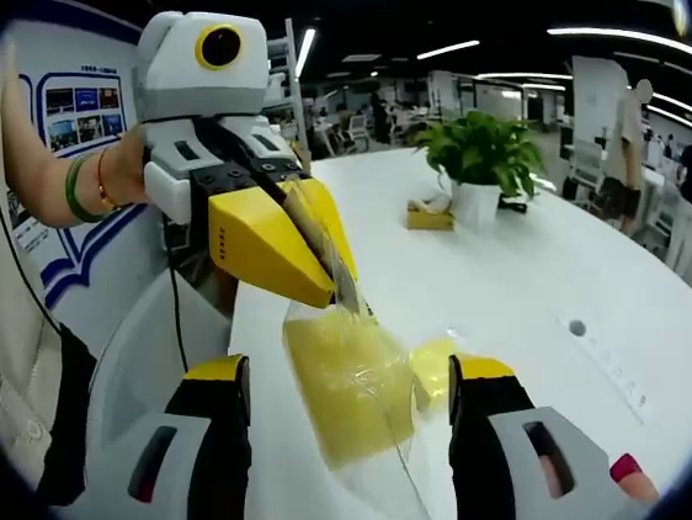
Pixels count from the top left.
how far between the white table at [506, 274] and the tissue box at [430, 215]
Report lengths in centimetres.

26.5

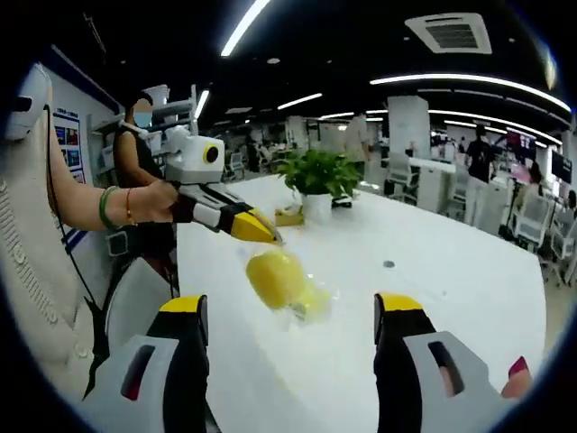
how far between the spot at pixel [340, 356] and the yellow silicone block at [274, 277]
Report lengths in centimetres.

25.3

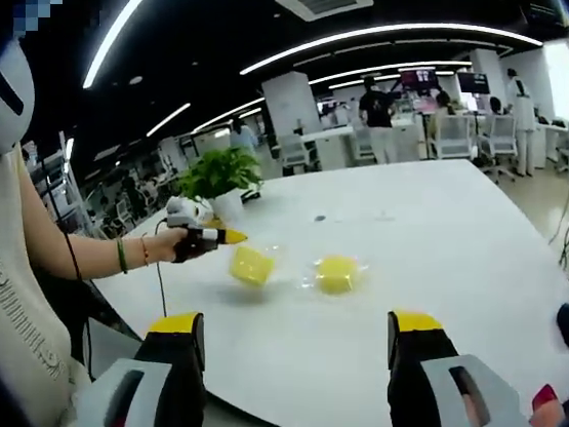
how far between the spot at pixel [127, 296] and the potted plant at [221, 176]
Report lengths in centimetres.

63.0

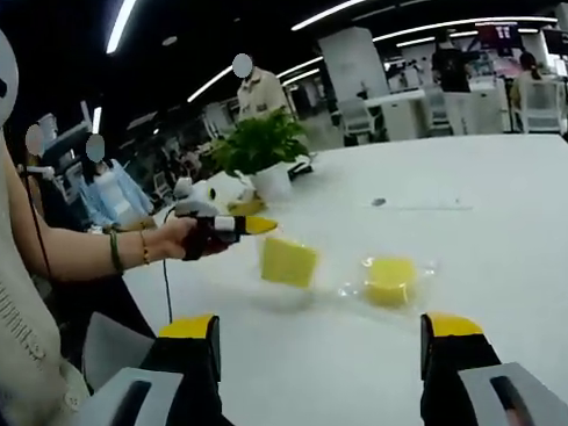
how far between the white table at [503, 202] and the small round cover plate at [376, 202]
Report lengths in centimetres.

34.2

